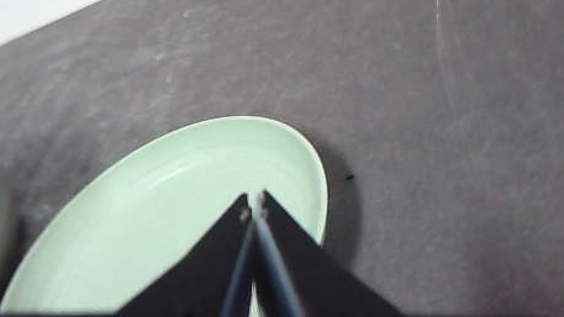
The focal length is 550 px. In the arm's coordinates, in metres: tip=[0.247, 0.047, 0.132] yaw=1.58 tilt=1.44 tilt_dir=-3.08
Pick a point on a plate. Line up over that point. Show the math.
Plate: pixel (137, 218)
Spot straight below the gripper: below the picture
Offset right in the picture ≈ -0.131 m
Offset up in the picture ≈ 0.173 m
Picture right, in the arm's axes = (cos(yaw), sin(yaw)) = (cos(1.58), sin(1.58)) = (-0.009, 1.000)
Picture up, in the arm's axes = (-sin(yaw), cos(yaw)) = (-1.000, -0.009)
Move = offset right × picture right + offset up × picture up = -0.131 × (-0.009, 1.000) + 0.173 × (-1.000, -0.009) = (-0.172, -0.133) m
Goal = tip + move = (0.247, 0.047) + (-0.172, -0.133) = (0.075, -0.086) m
Distance to move = √((-0.172)² + (-0.133)²) = 0.217 m
Lined up already (within 0.02 m)? 0.217 ≥ 0.02, so no
